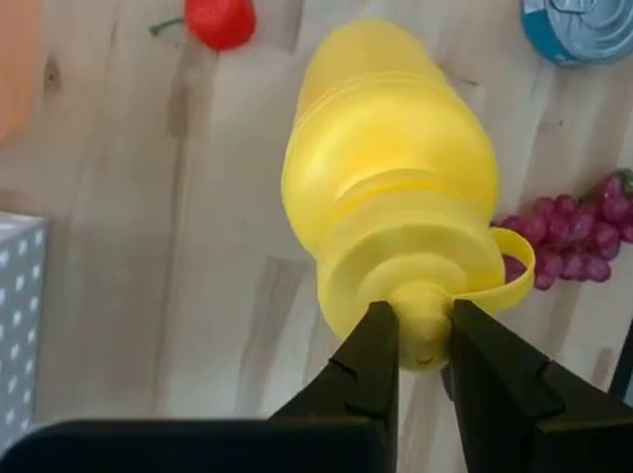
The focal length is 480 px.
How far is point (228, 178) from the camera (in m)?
0.296
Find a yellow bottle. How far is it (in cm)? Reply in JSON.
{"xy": [389, 175], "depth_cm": 12.7}
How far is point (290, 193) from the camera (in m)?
0.149
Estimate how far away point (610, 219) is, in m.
0.325
